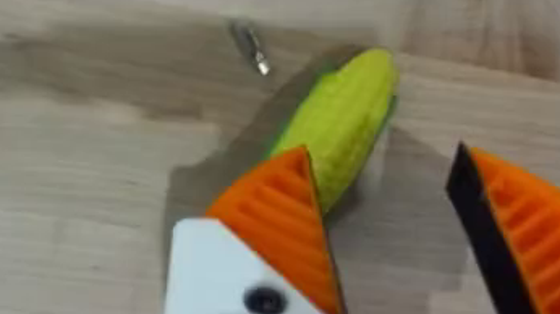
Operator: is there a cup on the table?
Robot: no, there's no cup in view.
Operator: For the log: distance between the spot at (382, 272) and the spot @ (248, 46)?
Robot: 9.2 cm
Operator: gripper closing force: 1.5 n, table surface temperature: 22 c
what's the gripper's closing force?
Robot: 1.5 n
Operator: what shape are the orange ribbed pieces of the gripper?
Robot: roughly triangular wedges
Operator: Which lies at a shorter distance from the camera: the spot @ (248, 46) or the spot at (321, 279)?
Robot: the spot at (321, 279)
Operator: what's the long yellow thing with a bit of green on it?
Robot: a toy ear of corn
